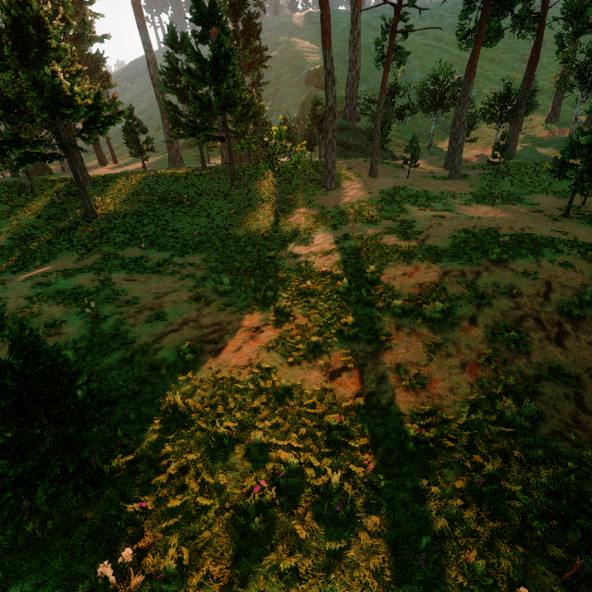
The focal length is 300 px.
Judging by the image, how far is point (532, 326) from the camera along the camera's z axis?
8664 mm

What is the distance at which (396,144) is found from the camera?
42.8 meters

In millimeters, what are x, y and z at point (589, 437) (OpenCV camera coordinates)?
(5825, 2816, 5871)

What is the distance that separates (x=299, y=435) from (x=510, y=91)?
138 feet

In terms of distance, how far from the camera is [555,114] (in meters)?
37.9

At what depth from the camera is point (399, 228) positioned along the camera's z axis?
17047 mm

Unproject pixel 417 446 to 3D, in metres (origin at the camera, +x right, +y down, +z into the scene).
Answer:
(2.32, 2.87, 5.65)

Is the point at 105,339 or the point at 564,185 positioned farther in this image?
the point at 564,185

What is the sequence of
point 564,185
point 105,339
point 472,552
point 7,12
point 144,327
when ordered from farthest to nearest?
point 564,185
point 7,12
point 144,327
point 105,339
point 472,552

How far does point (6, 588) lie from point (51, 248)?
17.7 meters

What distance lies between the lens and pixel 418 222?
58.2ft

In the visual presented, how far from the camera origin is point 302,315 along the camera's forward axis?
9594 millimetres

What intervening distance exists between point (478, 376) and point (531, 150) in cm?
3759

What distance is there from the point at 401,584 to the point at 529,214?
73.7ft

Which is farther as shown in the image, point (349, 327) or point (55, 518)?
point (349, 327)

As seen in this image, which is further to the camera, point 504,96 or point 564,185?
point 504,96

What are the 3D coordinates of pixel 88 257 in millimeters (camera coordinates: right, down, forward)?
(-11346, -2097, 16172)

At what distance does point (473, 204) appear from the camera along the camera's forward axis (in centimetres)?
2202

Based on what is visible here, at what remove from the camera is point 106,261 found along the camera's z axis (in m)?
15.5

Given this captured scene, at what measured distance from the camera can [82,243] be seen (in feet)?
56.4

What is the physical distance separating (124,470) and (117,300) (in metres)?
7.73

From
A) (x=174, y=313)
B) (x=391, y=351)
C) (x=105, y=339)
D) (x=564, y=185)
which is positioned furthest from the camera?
(x=564, y=185)

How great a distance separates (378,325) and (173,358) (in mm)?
6014
